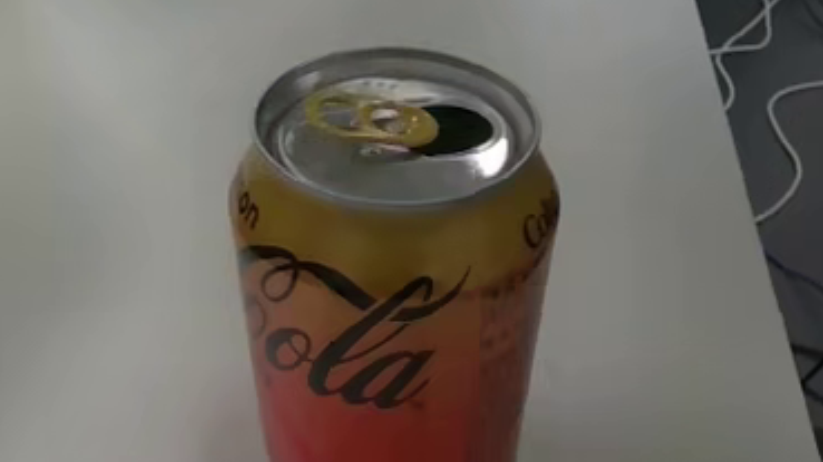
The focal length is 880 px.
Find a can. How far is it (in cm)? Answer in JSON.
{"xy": [393, 255], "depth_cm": 15.4}
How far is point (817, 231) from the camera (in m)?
1.608
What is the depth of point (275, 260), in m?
0.161
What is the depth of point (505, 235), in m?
0.161
